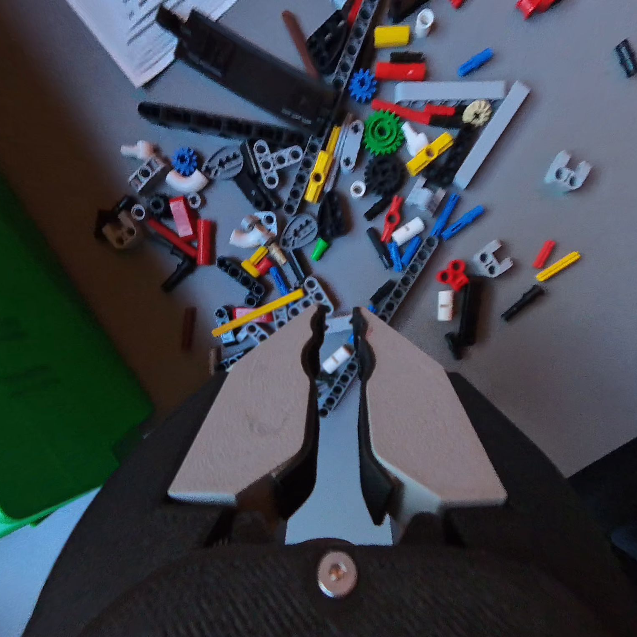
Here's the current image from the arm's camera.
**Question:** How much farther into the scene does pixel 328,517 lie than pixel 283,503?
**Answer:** 13.9 centimeters

